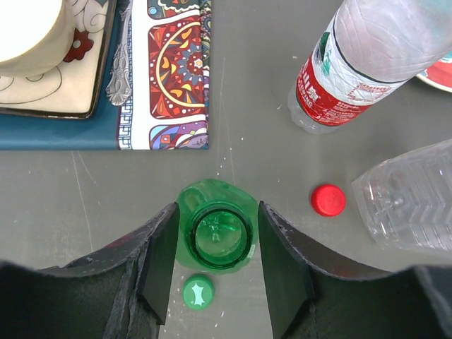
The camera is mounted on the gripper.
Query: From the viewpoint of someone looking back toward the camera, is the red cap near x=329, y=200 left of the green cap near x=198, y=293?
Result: Yes.
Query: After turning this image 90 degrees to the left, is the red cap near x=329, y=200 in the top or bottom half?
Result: Top.
